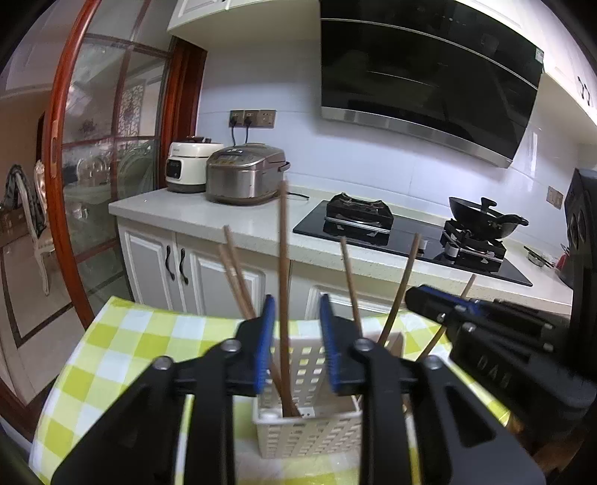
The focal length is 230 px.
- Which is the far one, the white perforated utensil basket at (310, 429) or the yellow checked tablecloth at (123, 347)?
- Probably the yellow checked tablecloth.
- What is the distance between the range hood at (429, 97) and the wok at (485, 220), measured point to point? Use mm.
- About 497 millimetres apart.
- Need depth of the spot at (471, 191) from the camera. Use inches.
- The spot at (471, 191) sits about 33.3 inches away.
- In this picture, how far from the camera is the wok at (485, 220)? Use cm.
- It's 54.5 centimetres away.
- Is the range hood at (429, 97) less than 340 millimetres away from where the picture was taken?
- no
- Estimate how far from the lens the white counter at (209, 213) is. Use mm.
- It's about 685 millimetres away.
